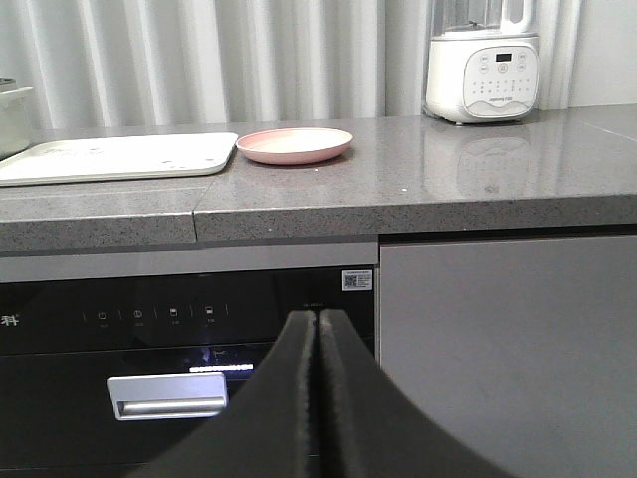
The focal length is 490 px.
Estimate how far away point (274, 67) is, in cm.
114.5
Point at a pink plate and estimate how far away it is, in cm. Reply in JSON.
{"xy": [295, 139], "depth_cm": 89.9}
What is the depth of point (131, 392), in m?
0.706
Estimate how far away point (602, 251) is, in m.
0.625
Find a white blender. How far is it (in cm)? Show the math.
Position in the image: (483, 72)
Opposite edges: (429, 62), (538, 62)
Size in pixels = 538 - 429 = 109 px
Physical size: about 21.0 cm
Distance from the camera = focal length * physical size / size in pixels = 490 * 21.0 / 109 = 94.4 cm
